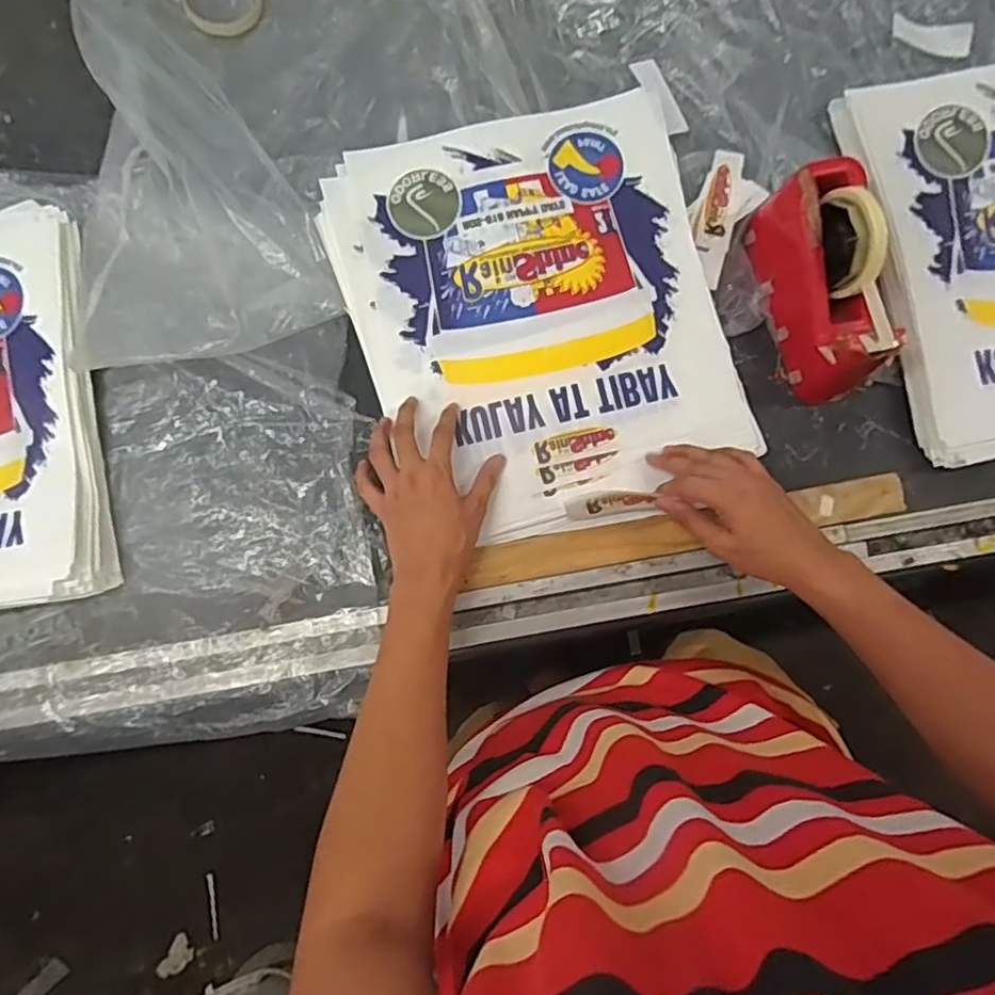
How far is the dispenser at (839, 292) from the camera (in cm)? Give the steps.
Edges: (799, 169), (864, 384)
True size: about 21.2 cm
Size in the image = sqrt((864 - 799)^2 + (384 - 169)^2) = 225 px
Focal length: about 660 px
Depth = focal length * true size / size in the image = 660 * 21.2 / 225 = 62.2 cm
